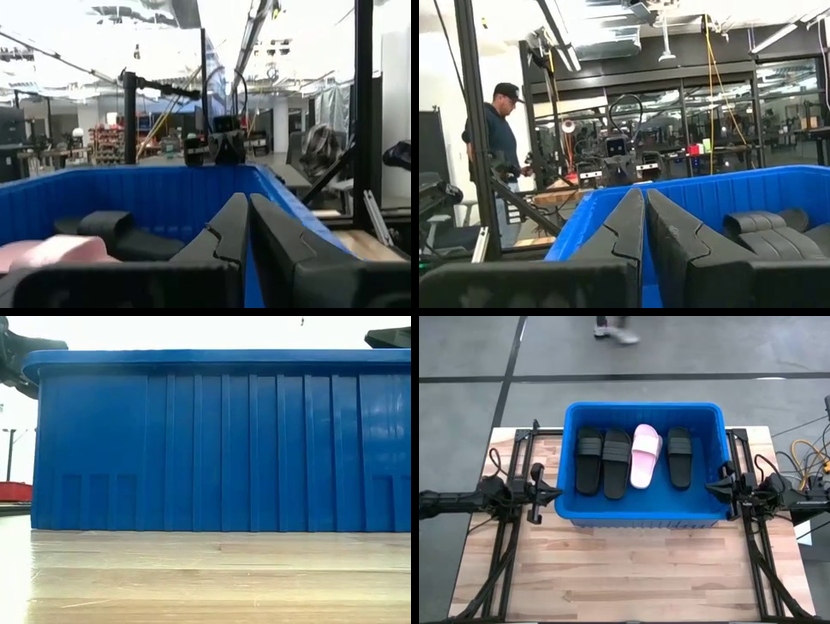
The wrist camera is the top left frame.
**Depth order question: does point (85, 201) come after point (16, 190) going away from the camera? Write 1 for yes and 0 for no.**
1

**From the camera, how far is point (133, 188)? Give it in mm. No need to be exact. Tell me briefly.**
Looks like 634 millimetres.

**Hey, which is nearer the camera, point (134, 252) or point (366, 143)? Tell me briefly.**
Point (134, 252), by the look of it.

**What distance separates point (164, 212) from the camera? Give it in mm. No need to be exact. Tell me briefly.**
Somewhere near 634 millimetres.

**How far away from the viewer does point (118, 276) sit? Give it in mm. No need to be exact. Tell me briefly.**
Maybe 35 millimetres.

